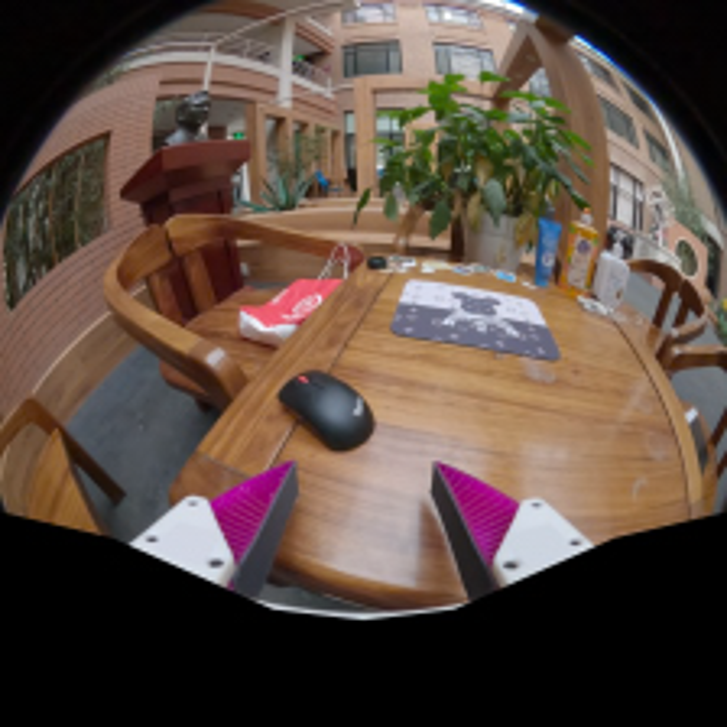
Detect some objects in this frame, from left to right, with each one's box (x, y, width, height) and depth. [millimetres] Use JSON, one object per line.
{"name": "wooden chair", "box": [104, 214, 234, 195], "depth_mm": 798}
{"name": "wooden podium", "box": [120, 140, 130, 84], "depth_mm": 1013}
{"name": "red and white bag", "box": [240, 250, 101, 97], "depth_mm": 644}
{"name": "black computer mouse", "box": [279, 370, 94, 81], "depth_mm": 246}
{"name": "gray mouse pad", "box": [393, 279, 168, 81], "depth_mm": 432}
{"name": "blue tube", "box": [536, 217, 25, 69], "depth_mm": 477}
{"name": "orange bottle", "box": [558, 208, 42, 87], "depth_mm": 442}

